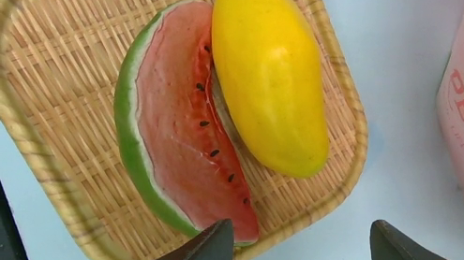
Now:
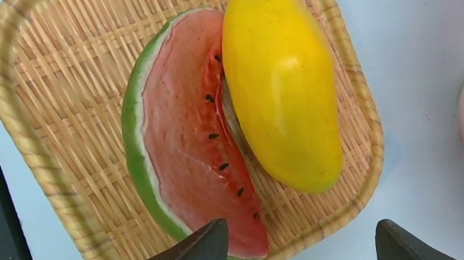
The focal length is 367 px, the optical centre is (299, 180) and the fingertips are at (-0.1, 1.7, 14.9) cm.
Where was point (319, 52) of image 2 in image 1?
[305, 43]
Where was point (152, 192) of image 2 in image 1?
[146, 176]
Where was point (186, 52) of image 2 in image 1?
[177, 42]
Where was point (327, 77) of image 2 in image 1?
[313, 67]
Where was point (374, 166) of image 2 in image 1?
[358, 153]
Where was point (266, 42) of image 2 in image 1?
[255, 32]
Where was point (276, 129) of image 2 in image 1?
[265, 116]
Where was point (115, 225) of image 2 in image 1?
[108, 211]
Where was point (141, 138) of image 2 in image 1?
[135, 124]
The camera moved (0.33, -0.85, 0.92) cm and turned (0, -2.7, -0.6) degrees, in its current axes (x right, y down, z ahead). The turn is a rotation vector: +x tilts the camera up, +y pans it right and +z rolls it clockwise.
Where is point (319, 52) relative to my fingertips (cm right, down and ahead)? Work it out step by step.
Match in image 1: (305, 43)
Lens distortion: small
Corrected for the turn = (305, 43) rotated by (0, 2.7, 0.6) degrees = (324, 43)
Parallax in y = 43 - 52 = -9 px, too small to triangulate
Depth: about 18.5 cm
Right of the camera = (x - centre x) * depth / focal length = (319 - 299) * 18.5 / 367 = 1.0 cm
Down from the camera = (y - centre y) * depth / focal length = (52 - 180) * 18.5 / 367 = -6.5 cm
From the fingertips = (right, down, depth) - fingertips = (1.0, -6.5, 18.5) - (-0.1, 1.7, 14.9) = (1.1, -8.2, 3.6) cm
Would closing now pinch that exact spot? no
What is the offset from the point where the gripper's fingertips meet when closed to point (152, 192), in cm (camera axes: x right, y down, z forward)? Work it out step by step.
Match in image 1: (146, 176)
Lens distortion: small
Corrected for the turn = (146, 176) rotated by (0, 2.7, 0.6) degrees = (166, 175)
Parallax in y = 175 - 192 = -17 px
Pixels from centre = 175 - 180 = -5 px
Depth = (focal length * move down - pixels from centre * move ahead) / parallax = (367 * (-0.85) - (-5) * 0.92) / (-17) = (-311.95 - (-4.6)) / (-17) = -307.35 / (-17) = 18.1 cm
Right of the camera = (x - centre x) * depth / focal length = (152 - 299) * 18.1 / 367 = -7.2 cm
Down from the camera = (y - centre y) * depth / focal length = (192 - 180) * 18.1 / 367 = 0.6 cm
From the fingertips = (right, down, depth) - fingertips = (-7.2, 0.6, 18.1) - (-0.1, 1.7, 14.9) = (-7.1, -1.1, 3.2) cm
Would closing now pinch that exact spot? no
